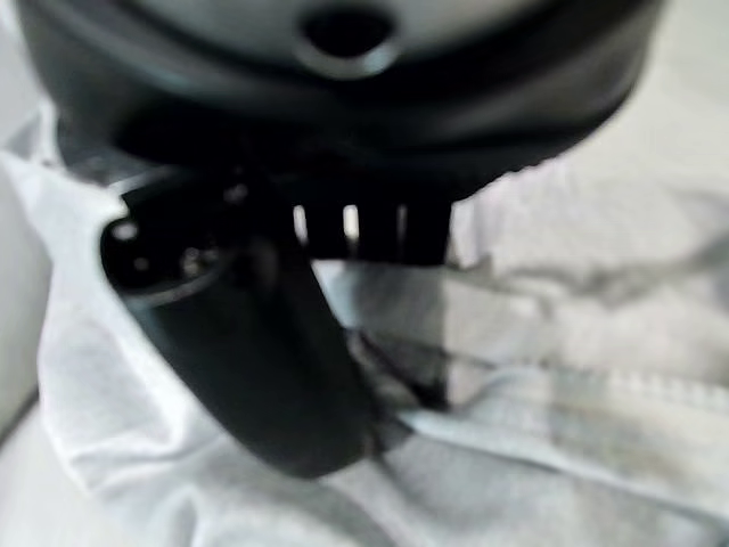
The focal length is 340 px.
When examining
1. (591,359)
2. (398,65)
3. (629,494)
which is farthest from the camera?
(591,359)

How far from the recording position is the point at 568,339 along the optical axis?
112 mm

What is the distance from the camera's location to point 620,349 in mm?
109

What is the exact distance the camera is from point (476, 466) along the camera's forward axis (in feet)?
0.344

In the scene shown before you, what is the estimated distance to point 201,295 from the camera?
0.053 meters

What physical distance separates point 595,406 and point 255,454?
0.296 ft

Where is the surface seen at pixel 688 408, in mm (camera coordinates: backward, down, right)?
(-86, 31, 82)

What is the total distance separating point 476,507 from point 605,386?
51mm

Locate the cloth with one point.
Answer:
[547, 433]

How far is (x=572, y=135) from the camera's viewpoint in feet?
0.190

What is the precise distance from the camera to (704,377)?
4.18 inches

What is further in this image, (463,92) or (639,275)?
(639,275)

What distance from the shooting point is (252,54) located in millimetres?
43

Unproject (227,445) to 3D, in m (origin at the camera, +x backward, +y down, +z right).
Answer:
(-0.122, 0.057, -0.048)

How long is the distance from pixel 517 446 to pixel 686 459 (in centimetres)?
3.8

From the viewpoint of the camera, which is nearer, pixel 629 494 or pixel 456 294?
pixel 629 494

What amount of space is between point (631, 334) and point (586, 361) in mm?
19

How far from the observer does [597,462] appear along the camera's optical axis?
88 millimetres
